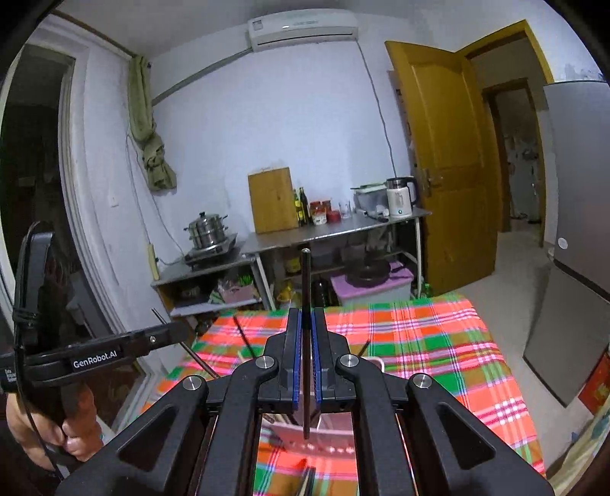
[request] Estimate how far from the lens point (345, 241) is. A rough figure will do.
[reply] Roughly 67 inches from the viewpoint.
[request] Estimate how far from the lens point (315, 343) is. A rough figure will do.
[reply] Roughly 4 inches from the viewpoint.
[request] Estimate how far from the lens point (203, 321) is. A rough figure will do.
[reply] Roughly 62 inches from the viewpoint.
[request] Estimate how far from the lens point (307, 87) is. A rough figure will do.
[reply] Roughly 56 inches from the viewpoint.
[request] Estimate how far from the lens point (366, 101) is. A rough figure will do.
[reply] Roughly 58 inches from the viewpoint.
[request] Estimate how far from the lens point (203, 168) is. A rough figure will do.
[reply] Roughly 62 inches from the viewpoint.
